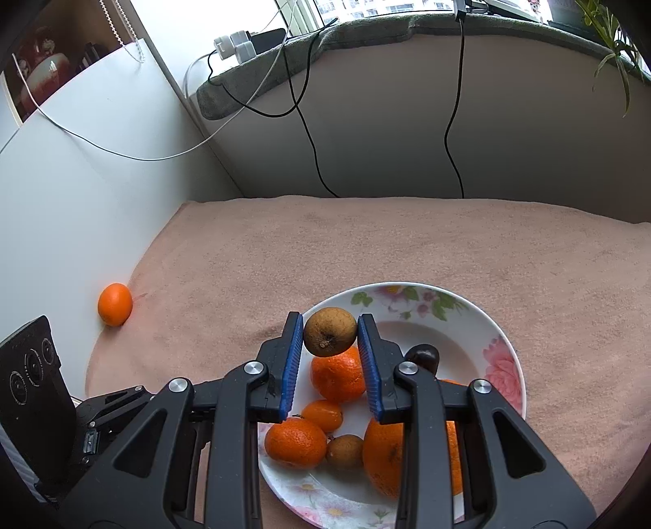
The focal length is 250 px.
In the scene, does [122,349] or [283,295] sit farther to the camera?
[122,349]

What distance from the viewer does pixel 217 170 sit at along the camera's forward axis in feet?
1.747

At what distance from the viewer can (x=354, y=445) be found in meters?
0.116

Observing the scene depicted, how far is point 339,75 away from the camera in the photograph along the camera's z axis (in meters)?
0.283

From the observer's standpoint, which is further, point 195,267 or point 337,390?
point 195,267

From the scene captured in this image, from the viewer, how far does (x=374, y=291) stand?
6.91 inches

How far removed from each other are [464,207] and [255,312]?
0.238m

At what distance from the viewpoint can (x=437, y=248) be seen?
0.212 m

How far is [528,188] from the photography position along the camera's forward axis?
29.2cm

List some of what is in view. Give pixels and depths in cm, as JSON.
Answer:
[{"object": "stray orange", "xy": [115, 304], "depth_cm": 29.4}, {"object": "brown fruit", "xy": [330, 331], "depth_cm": 11.3}, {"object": "tangerines", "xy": [337, 377], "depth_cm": 13.8}]

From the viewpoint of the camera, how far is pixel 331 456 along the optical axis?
114 millimetres

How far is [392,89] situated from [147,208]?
470 millimetres

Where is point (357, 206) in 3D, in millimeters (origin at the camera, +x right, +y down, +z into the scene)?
(35, -58, 281)

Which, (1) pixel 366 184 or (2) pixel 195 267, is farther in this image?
(1) pixel 366 184

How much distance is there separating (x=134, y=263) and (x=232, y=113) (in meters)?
0.344

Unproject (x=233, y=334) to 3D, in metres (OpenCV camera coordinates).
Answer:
(-0.093, 0.077, 0.230)

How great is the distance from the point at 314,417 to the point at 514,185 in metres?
0.407

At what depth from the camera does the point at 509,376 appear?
10.8 cm
